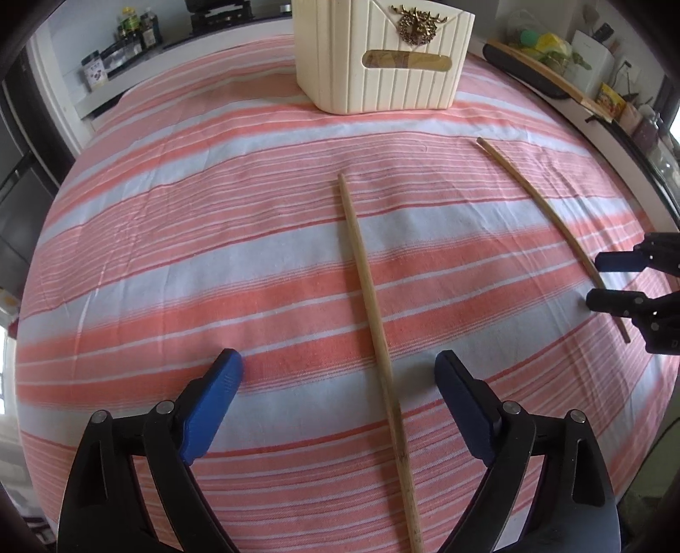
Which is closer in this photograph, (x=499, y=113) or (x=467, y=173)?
(x=467, y=173)

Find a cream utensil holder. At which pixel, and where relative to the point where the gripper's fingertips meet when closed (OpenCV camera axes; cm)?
(382, 76), offset (4.0, -21.7, 4.9)

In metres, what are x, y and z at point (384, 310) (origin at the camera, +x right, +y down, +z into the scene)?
(0.023, 0.014, 0.126)

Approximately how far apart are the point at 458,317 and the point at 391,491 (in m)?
0.092

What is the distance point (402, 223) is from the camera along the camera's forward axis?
0.150m

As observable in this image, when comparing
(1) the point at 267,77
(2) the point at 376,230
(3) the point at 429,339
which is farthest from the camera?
(1) the point at 267,77

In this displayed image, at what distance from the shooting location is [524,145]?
0.693 ft

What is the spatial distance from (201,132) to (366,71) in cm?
16.1

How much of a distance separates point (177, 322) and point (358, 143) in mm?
176

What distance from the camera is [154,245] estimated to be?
14.1 cm

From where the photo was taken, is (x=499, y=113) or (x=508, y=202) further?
(x=499, y=113)

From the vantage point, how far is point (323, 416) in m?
0.104

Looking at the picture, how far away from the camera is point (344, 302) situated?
0.128m

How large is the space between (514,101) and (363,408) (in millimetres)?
476

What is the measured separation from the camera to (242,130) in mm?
193

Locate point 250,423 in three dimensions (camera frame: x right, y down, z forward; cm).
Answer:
(-3.9, 6.3, 10.0)

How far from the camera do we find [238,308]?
0.125 m

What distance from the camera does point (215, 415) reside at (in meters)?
0.080
